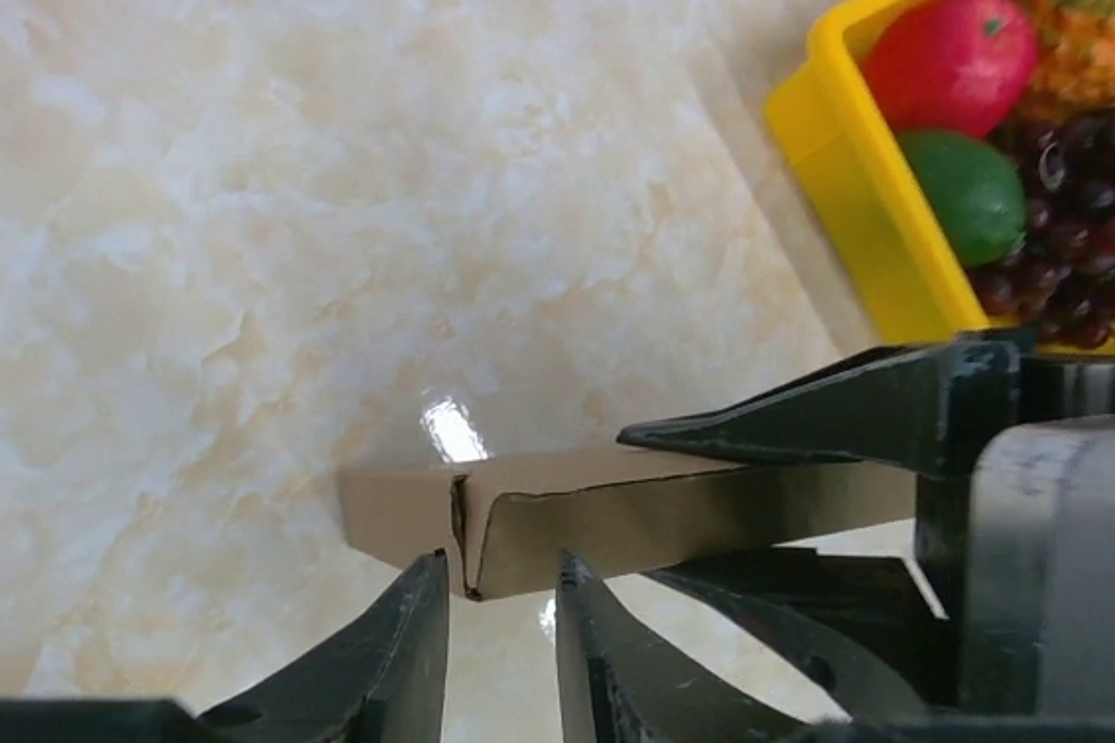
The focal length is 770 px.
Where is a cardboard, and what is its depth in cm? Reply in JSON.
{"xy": [635, 511], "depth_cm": 19.9}
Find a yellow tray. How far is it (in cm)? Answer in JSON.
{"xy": [828, 127], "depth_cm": 37.3}
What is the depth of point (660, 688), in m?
0.083
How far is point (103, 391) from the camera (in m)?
0.279
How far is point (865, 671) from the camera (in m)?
0.155
